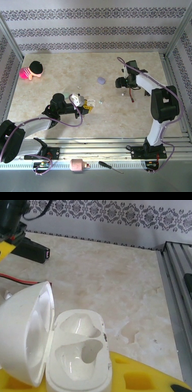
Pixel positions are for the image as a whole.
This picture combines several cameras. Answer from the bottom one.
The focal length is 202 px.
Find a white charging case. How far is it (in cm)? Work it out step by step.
Location: (80, 369)
Edge pixels: (4, 302), (110, 391)
Apparent size = sqrt((110 - 4)**2 + (391 - 302)**2) = 138 px
True size ~ 4.2 cm
Distance = focal length * true size / apparent size = 202 * 4.2 / 138 = 6.1 cm
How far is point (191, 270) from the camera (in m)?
0.514
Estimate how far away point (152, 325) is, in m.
0.349
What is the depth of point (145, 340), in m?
0.320
